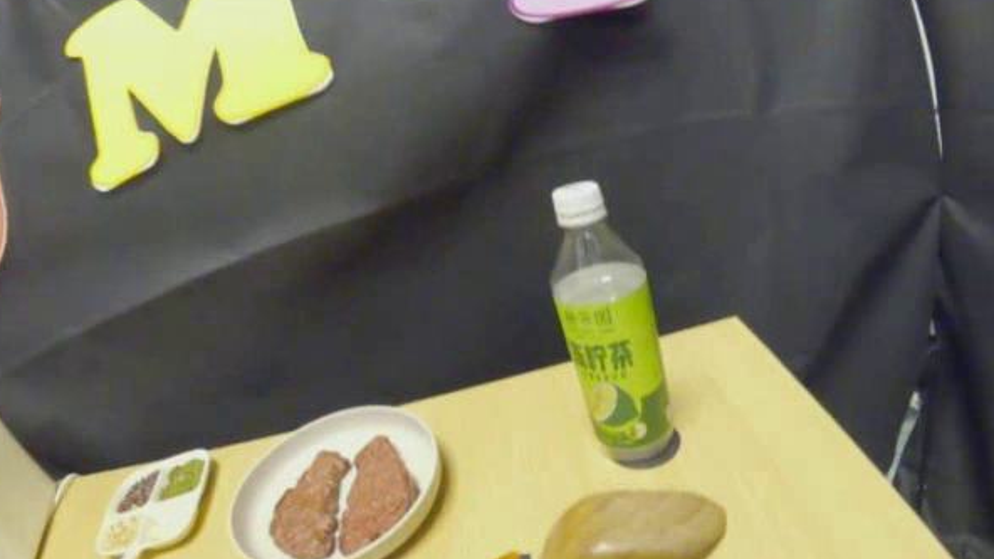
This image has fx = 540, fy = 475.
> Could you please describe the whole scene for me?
A light wooden table stands in front of a black fabric-like backdrop with a yellow letter M and part of a purple shape on it. On the table are a white plate with two brown pieces that look like meat, a small divided dish of what look like seasonings, and a drink bottle with a green label. A smooth brown rounded object is partly visible at the bottom edge.
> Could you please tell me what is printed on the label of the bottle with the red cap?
The cap is white; the label shows Chinese characters and a lemon or lime.
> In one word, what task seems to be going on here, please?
Cooking
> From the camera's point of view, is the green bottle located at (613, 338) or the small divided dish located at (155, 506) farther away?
Checking the small divided dish located at (155, 506) against the green bottle located at (613, 338), the farther from the camera turns out to be the small divided dish.
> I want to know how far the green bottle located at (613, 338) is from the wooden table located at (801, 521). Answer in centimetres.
As the crow flies, the green bottle located at (613, 338) to the wooden table located at (801, 521) is 17.8 cm.
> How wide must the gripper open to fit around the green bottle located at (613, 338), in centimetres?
Side to side, the width of the green bottle located at (613, 338) is about 6.0 cm.
